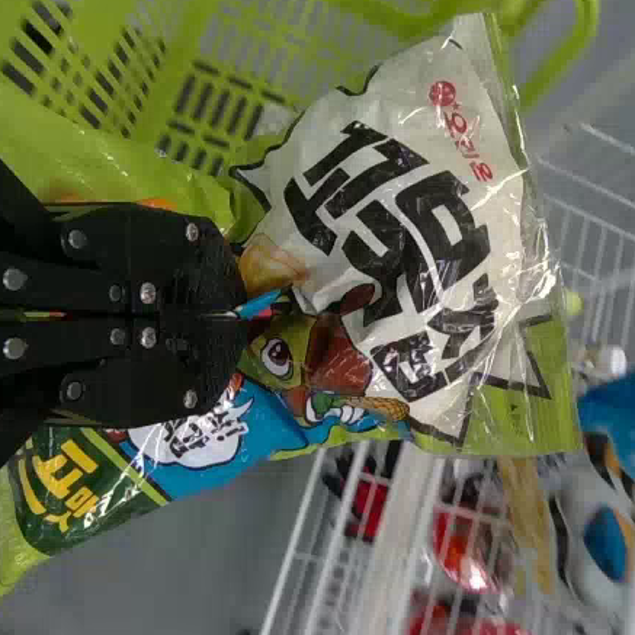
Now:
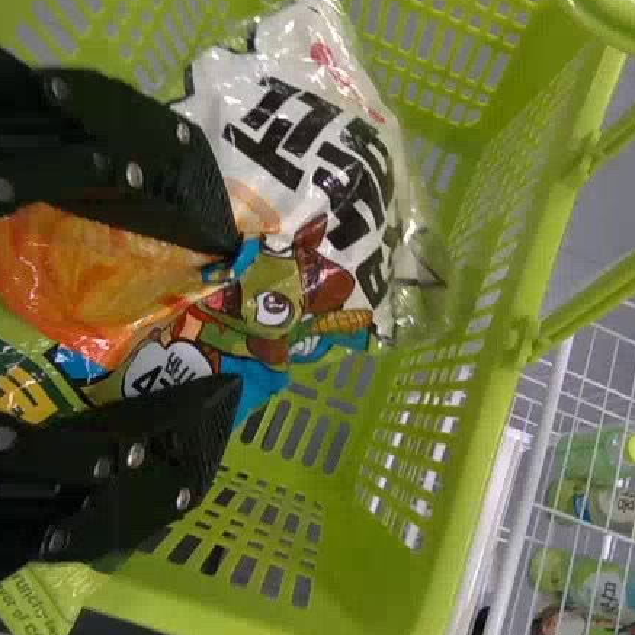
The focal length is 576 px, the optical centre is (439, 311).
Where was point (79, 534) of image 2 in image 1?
on the gripper
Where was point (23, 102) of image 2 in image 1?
on the gripper
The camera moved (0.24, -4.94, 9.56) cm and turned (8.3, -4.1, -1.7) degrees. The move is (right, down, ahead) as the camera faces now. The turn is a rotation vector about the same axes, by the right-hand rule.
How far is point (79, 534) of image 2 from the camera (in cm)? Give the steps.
Same point in image 1: it moves with the camera, so can't triangulate
Estimated depth ≈ 11.7 cm
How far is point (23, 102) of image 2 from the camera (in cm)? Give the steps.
Same point in image 1: it moves with the camera, so can't triangulate
Estimated depth ≈ 10.4 cm
